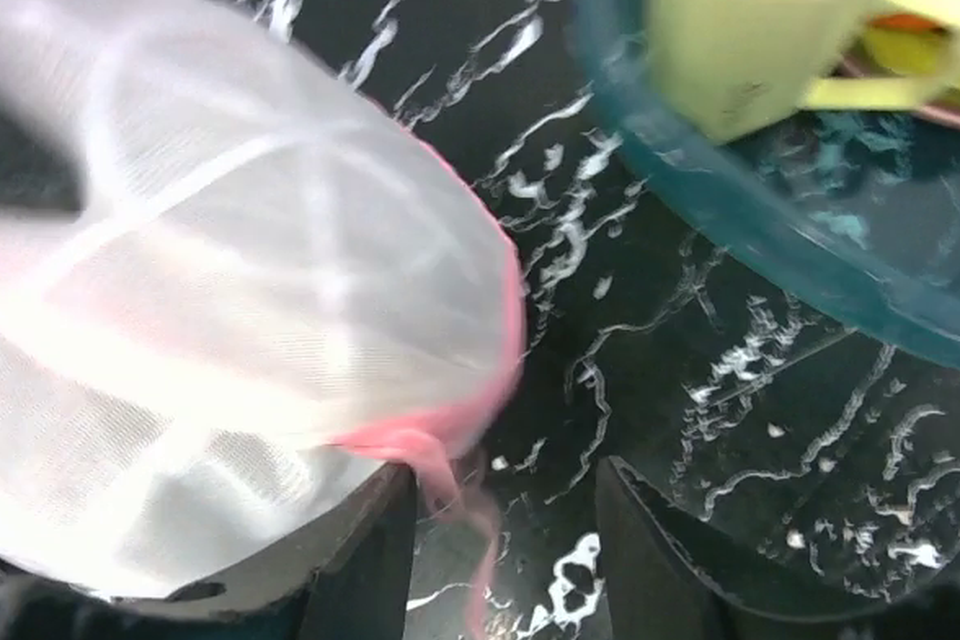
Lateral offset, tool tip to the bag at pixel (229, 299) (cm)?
6.0 cm to the left

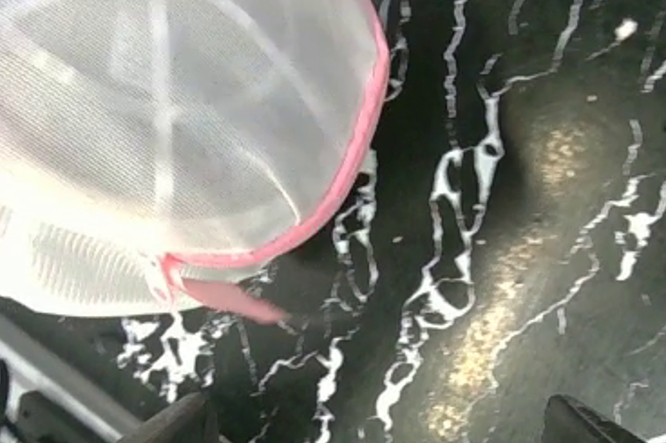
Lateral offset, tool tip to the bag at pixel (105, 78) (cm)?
6.8 cm to the left

